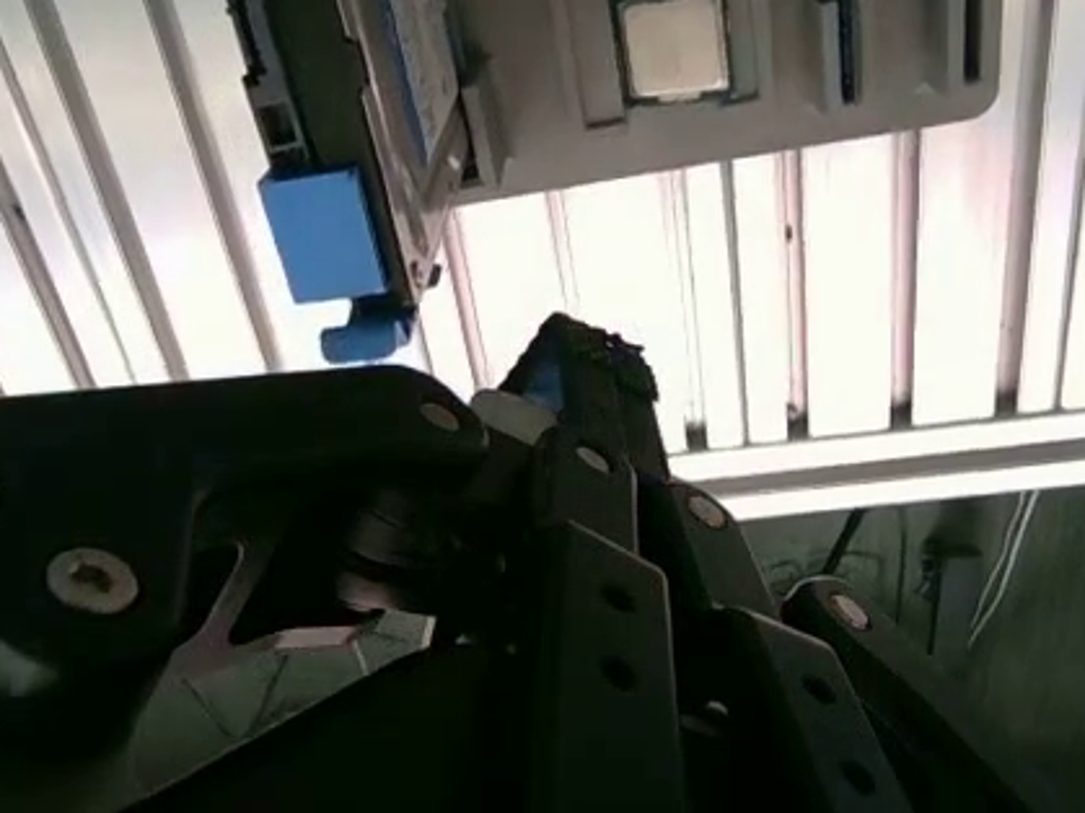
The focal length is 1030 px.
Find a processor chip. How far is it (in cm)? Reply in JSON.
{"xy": [674, 45], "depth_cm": 31.8}
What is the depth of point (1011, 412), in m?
0.40
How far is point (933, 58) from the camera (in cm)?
31.7
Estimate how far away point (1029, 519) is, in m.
1.42
